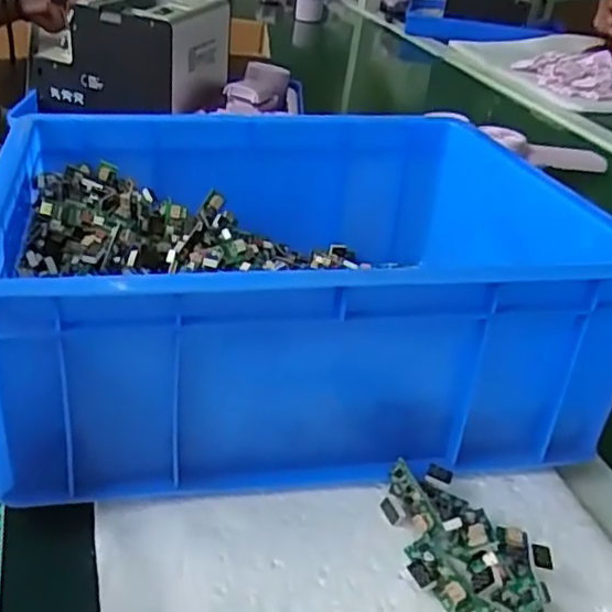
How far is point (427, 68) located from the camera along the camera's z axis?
4.666ft

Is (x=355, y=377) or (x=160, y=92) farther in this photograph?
(x=160, y=92)

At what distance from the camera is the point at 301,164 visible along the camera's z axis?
537 mm

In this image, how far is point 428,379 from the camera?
360 millimetres

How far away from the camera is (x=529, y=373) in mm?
370

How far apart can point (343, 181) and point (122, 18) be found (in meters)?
0.30

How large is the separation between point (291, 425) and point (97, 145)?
25.9 cm

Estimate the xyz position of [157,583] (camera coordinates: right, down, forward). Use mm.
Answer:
(-68, 125, 317)

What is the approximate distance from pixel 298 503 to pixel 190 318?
122 mm

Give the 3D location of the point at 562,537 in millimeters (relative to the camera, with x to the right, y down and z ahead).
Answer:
(127, 115, 369)

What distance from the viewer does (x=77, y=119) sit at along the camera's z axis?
0.48 meters

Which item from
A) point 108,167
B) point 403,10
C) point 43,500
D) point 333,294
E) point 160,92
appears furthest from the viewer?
point 403,10

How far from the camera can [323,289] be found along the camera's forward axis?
30.5cm

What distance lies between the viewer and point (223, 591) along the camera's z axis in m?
0.32

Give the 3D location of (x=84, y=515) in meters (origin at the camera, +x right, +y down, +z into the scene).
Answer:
(-0.108, 0.102, 0.338)

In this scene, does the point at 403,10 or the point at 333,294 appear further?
the point at 403,10

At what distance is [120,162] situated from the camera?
19.41 inches

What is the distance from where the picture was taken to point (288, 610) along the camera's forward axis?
1.027 feet

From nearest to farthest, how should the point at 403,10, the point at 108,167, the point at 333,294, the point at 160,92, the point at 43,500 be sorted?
the point at 333,294 → the point at 43,500 → the point at 108,167 → the point at 160,92 → the point at 403,10

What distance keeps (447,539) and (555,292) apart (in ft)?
0.42

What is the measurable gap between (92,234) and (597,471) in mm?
322

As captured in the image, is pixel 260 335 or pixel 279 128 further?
pixel 279 128

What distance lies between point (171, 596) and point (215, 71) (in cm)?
56.9
